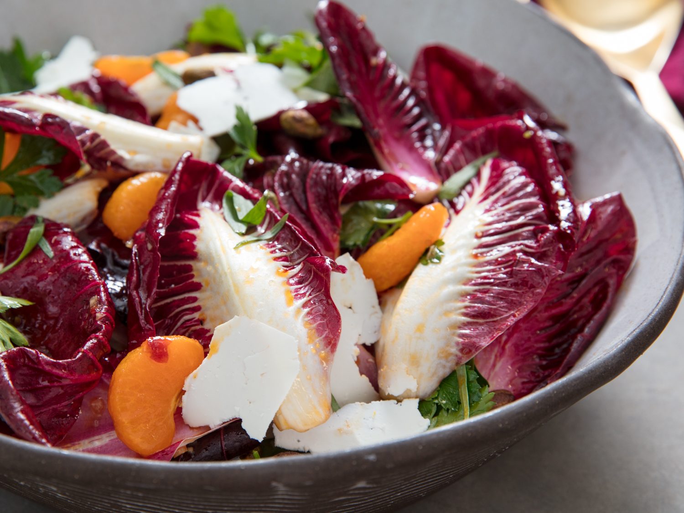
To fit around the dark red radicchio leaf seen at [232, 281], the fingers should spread 6.1 centimetres.
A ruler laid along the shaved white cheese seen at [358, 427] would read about 4.3 centimetres.
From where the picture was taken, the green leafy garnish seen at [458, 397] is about 29.8 centimetres away.
